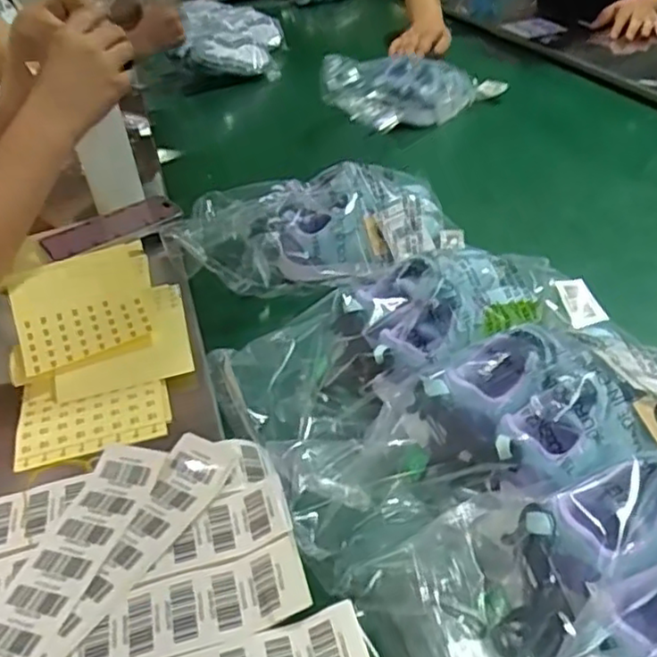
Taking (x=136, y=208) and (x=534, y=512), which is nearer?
(x=534, y=512)

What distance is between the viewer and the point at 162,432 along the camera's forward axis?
0.55 m

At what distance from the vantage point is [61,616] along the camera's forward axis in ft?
1.35

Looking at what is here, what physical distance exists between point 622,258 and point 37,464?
1.926ft

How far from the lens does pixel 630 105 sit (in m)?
0.99

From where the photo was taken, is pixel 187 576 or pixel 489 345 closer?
pixel 187 576

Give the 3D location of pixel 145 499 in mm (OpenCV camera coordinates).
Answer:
(-128, 119, 478)

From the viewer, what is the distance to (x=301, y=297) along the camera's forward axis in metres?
0.73

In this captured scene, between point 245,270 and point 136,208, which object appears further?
point 136,208

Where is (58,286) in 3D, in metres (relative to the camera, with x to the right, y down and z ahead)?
(-0.257, -0.040, 0.650)

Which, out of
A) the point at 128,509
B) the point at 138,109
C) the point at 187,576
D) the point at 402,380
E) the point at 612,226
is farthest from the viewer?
the point at 138,109

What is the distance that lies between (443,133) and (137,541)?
0.81 meters

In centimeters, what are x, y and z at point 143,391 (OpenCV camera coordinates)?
(-15.6, 5.3, 57.4)

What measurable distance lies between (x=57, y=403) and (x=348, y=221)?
1.100ft

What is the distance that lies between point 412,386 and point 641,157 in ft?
1.98

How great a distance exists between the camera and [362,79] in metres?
1.06

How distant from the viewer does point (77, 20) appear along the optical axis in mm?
675

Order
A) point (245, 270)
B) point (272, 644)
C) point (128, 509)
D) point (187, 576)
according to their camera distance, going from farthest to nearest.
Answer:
point (245, 270) > point (128, 509) > point (187, 576) > point (272, 644)

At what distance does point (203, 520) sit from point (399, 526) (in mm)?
132

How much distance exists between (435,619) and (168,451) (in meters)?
0.22

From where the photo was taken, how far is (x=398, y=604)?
42.1 centimetres

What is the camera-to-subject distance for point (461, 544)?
0.43 metres

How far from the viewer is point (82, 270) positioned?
676mm
